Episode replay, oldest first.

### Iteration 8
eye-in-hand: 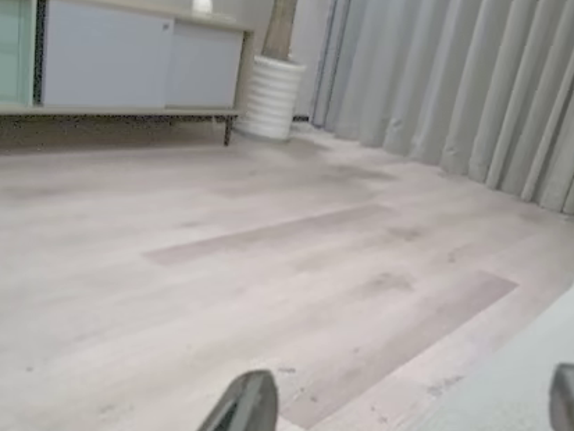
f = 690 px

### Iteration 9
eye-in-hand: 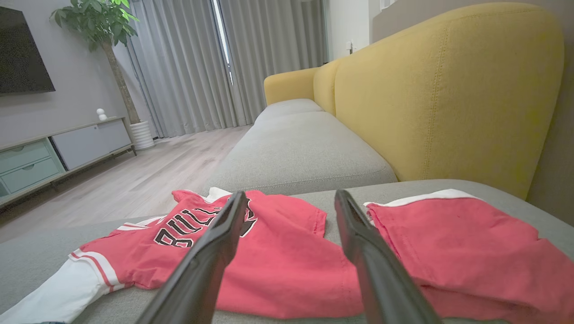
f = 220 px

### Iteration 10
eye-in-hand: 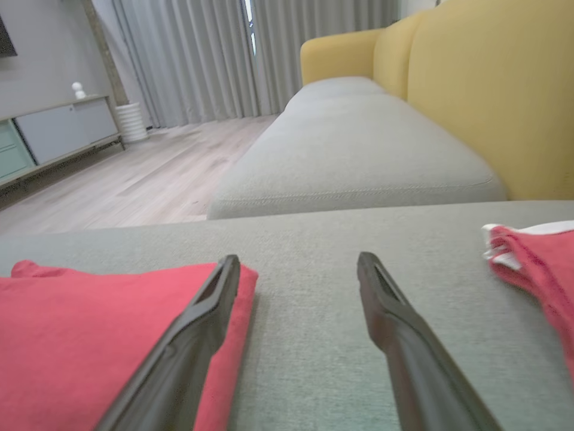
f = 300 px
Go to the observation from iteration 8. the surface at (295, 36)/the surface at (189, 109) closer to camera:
The surface at (189, 109)
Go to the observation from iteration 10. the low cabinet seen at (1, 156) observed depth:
179 cm
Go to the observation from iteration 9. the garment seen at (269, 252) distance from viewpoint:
25 cm
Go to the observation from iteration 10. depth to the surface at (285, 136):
80 cm
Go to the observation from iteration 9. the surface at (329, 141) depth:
76 cm
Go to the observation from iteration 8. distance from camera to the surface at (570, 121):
325 cm
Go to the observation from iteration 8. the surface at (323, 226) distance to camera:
228 cm
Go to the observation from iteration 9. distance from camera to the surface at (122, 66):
308 cm
